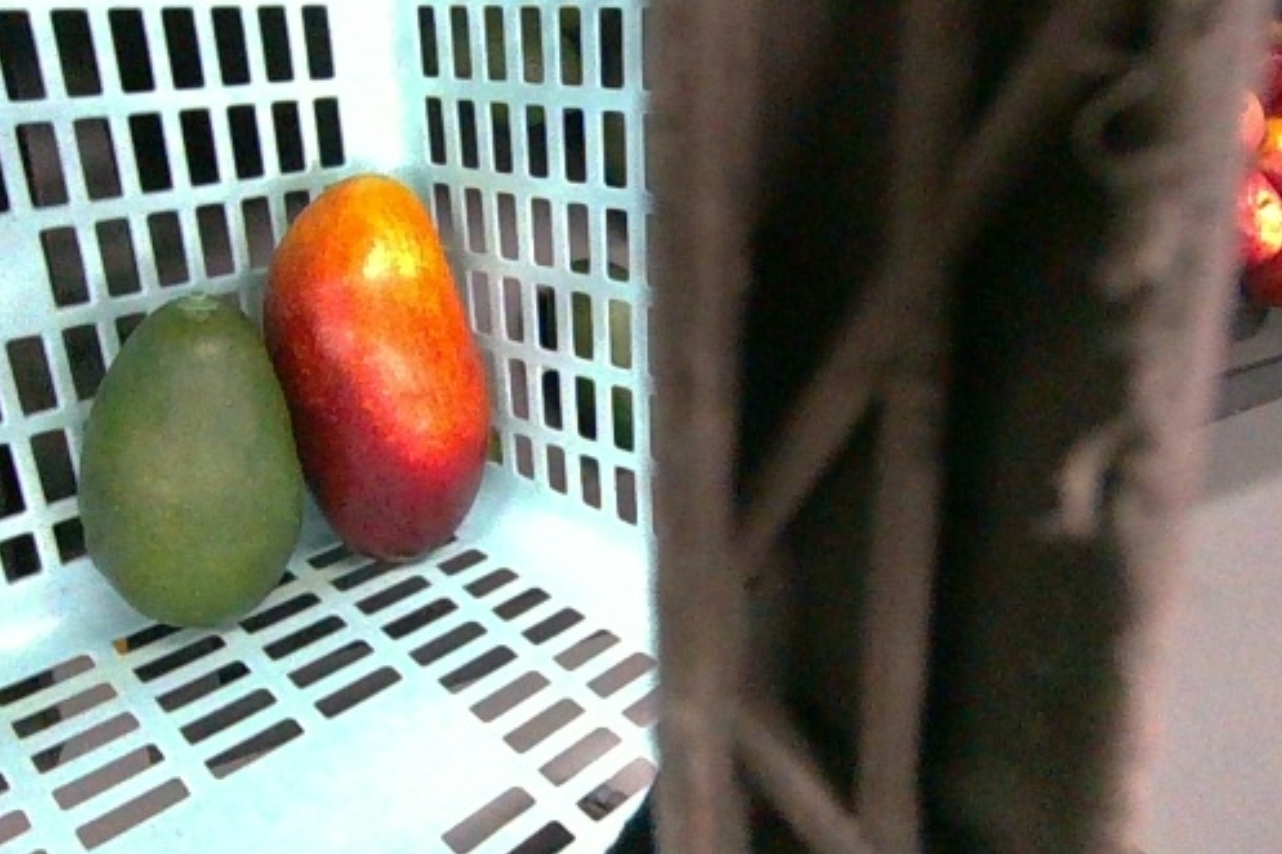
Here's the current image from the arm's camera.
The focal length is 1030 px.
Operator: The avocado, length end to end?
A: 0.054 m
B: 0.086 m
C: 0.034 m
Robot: B: 0.086 m
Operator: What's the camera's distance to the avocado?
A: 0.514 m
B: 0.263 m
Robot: B: 0.263 m
